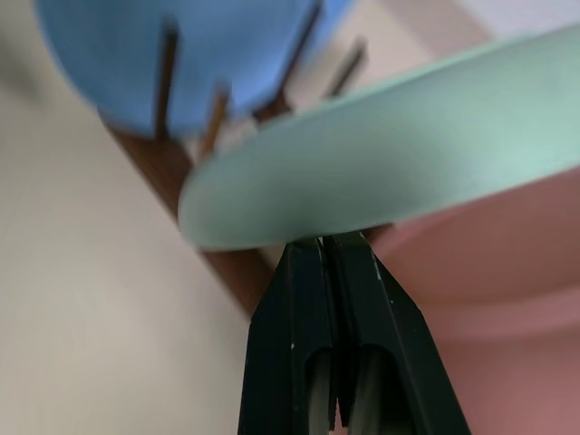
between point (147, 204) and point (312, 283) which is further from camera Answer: point (147, 204)
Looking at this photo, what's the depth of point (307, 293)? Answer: 2.5 in
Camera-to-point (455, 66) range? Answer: 2.6 in
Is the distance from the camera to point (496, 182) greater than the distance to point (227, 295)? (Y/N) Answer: N
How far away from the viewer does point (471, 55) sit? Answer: 2.7 in
